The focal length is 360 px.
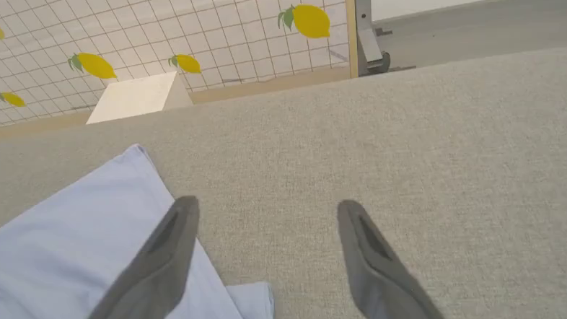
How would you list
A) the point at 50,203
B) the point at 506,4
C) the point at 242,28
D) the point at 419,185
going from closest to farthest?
the point at 419,185
the point at 50,203
the point at 242,28
the point at 506,4

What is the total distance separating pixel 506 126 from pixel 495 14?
78.1 cm

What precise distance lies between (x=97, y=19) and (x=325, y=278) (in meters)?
0.815

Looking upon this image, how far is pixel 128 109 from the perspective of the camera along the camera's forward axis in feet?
2.680

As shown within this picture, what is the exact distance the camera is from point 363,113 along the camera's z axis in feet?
1.193

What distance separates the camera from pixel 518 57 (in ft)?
1.273

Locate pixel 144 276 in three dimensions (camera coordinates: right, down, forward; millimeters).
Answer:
(-31, 26, 76)

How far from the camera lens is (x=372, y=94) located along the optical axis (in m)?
0.383

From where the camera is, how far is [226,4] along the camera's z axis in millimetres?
763

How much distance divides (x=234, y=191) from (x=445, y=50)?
809 millimetres

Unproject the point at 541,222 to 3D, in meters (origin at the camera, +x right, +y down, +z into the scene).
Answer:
(0.179, 0.044, 0.257)

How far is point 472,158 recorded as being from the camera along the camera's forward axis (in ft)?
0.992

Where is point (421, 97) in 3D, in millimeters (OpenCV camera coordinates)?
(136, -61, 367)

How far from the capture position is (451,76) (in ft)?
1.250

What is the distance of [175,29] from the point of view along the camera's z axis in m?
0.805

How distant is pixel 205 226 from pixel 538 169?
0.267m

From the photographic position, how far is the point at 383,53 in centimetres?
91.3

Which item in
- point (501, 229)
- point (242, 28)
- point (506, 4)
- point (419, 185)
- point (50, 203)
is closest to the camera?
point (501, 229)

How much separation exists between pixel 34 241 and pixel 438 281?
33.9 cm

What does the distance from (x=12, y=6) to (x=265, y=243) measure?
881 mm

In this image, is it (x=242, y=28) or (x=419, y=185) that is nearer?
(x=419, y=185)

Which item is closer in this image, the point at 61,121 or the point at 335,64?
the point at 335,64

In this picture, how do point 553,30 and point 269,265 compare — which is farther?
point 553,30
